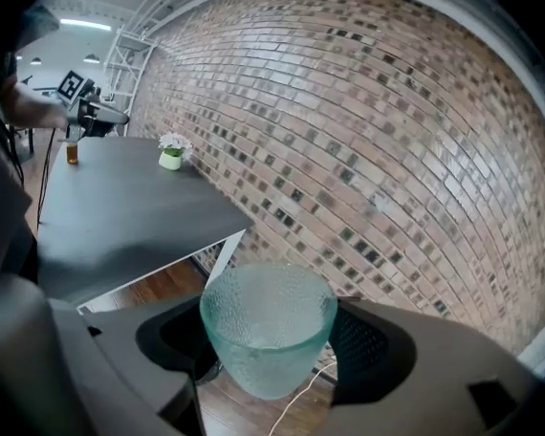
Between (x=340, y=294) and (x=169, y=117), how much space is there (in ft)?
5.63

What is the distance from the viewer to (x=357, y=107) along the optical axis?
0.42 meters

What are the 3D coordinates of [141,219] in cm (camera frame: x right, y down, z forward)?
(-42.8, 0.1, 37.5)

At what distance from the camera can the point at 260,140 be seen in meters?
0.62

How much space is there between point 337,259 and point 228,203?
0.60 meters

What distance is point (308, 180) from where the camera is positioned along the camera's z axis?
0.57 metres

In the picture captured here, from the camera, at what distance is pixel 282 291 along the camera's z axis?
8.9 centimetres

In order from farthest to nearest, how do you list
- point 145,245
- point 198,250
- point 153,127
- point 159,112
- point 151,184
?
point 153,127 > point 159,112 > point 151,184 > point 198,250 > point 145,245

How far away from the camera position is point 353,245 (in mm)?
541

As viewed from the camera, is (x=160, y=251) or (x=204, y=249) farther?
(x=204, y=249)

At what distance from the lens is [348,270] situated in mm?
567

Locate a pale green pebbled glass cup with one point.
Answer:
[267, 322]

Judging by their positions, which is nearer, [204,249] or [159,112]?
[204,249]

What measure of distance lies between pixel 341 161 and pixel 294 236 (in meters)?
0.37

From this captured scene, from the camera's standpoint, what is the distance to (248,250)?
31.36 inches

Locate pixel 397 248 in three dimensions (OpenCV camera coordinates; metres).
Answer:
(0.493, 0.114, 0.459)

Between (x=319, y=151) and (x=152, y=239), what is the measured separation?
65.5 centimetres

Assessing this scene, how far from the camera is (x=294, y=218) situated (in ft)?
2.08
